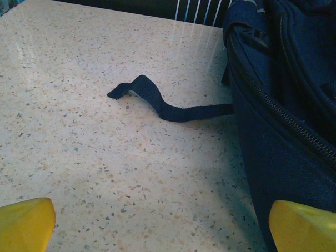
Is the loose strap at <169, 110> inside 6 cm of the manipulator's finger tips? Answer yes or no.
No

